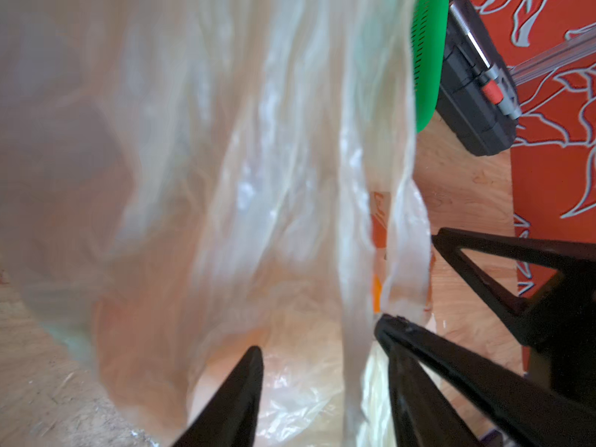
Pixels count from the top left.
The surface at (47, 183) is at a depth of 7.2 in.
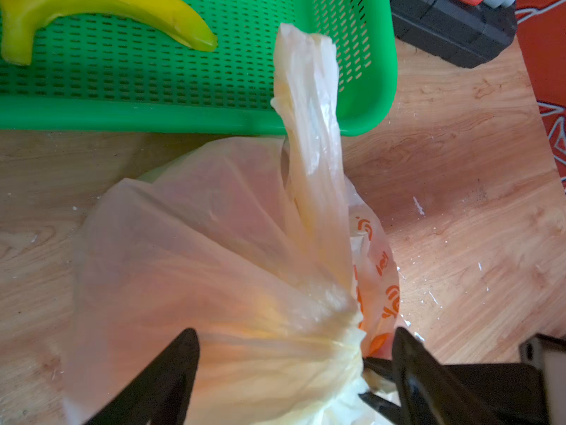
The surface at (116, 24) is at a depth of 8.7 in.
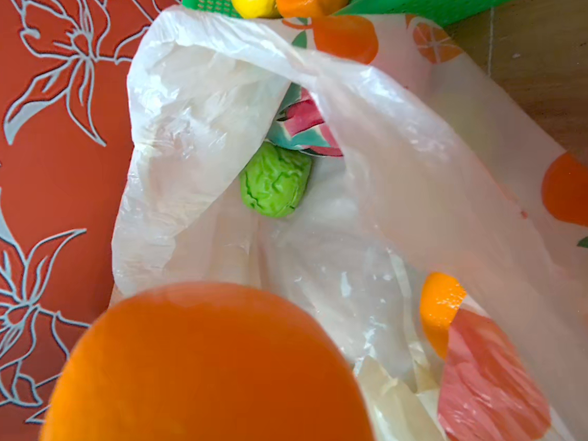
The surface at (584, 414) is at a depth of 5.4 in.
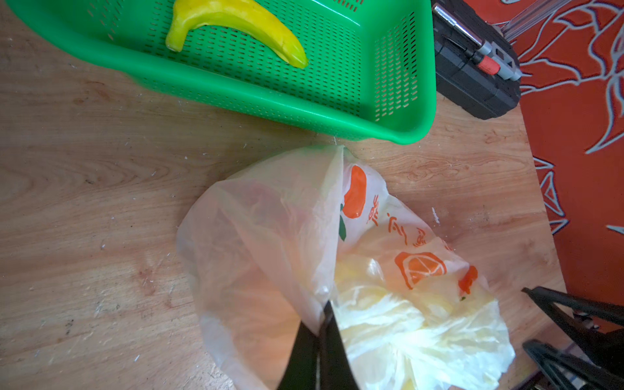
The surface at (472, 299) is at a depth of 6.6 in.
